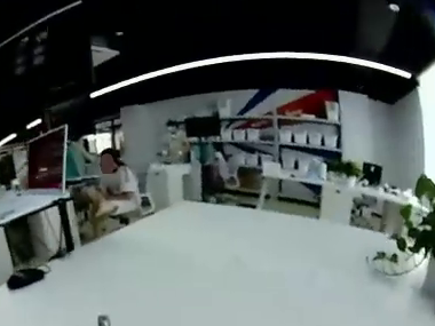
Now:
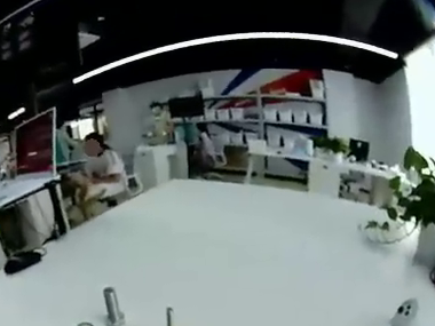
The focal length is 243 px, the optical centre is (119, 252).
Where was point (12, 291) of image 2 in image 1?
[13, 307]
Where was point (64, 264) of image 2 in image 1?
[67, 284]
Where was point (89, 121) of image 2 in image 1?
[107, 136]
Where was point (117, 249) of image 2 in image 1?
[120, 273]
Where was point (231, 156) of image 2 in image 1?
[245, 177]
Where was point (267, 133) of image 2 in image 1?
[282, 155]
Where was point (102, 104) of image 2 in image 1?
[120, 119]
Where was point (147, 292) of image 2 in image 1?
[144, 320]
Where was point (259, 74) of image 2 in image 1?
[275, 95]
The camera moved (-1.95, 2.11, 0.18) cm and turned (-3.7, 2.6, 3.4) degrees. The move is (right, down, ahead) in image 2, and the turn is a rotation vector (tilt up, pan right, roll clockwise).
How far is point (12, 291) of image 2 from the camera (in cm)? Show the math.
In image 1: (13, 307)
Lens distortion: too large to triangulate
Depth by eye ≈ 53.0 cm
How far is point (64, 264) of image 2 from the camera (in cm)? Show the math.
In image 1: (67, 284)
Lens distortion: small
Without the rotation = (67, 284) rotated by (3.7, -2.6, -3.4) degrees = (57, 272)
Shift in y = 272 − 264 = 8 px, too small to triangulate
Depth by eye ≈ 61.1 cm
